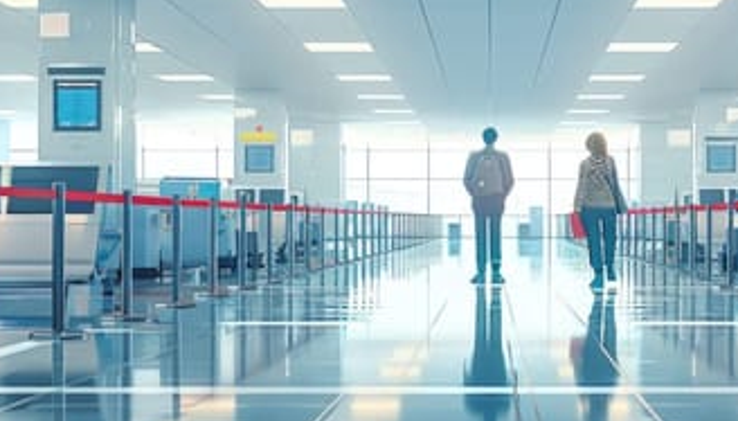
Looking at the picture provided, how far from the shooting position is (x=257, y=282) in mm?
13789

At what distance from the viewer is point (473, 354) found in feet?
21.0

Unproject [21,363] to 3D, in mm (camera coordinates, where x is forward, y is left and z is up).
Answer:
(6365, 1881, -828)

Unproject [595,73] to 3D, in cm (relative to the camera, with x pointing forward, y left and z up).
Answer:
(2163, -447, 271)

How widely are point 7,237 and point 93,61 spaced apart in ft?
13.8

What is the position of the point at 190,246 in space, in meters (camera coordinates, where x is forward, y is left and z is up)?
(16.04, 2.49, -0.50)

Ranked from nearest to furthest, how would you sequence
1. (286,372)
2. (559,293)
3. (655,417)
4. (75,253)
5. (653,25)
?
(655,417)
(286,372)
(75,253)
(559,293)
(653,25)

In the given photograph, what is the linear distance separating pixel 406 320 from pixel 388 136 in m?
32.3

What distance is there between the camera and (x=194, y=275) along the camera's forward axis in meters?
15.8

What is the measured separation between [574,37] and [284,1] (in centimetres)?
484

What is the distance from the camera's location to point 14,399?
5116mm

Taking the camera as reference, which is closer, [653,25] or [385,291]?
[385,291]

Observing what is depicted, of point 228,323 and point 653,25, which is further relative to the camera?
point 653,25

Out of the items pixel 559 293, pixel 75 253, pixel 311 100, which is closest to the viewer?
pixel 75 253

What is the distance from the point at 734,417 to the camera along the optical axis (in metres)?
4.32

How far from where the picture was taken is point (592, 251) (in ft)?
38.9

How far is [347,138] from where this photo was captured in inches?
1705

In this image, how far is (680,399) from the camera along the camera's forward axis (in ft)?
15.6

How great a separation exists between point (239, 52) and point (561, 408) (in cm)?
1595

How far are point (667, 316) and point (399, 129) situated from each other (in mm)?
28516

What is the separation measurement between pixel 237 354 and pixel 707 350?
2.78m

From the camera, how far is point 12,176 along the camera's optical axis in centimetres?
1069

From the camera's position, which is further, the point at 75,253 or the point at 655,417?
the point at 75,253
